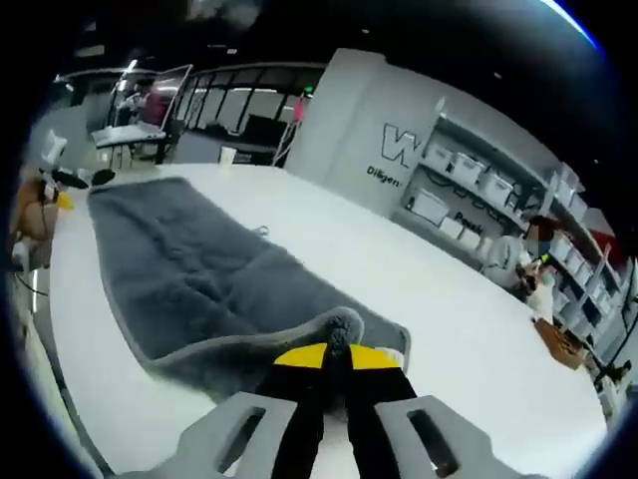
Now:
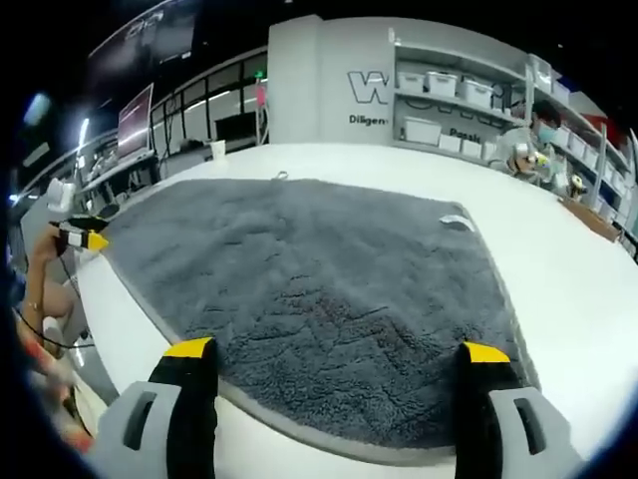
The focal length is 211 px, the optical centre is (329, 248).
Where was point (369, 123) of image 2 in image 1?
[384, 180]
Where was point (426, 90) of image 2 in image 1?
[449, 169]
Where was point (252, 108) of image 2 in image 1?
[286, 118]
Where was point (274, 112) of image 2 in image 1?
[302, 133]
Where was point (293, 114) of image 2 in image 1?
[319, 142]
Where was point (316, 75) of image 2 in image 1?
[356, 114]
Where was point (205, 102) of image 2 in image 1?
[250, 91]
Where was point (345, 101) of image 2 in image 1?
[370, 150]
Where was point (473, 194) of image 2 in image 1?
[436, 309]
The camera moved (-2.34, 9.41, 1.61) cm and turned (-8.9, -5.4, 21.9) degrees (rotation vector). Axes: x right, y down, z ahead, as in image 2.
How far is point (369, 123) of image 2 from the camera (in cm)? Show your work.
In image 1: (384, 180)
Lens distortion: too large to triangulate
Estimated depth ≈ 229.8 cm
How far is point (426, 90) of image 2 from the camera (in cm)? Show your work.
In image 1: (449, 169)
Lens distortion: too large to triangulate
Estimated depth ≈ 155.4 cm
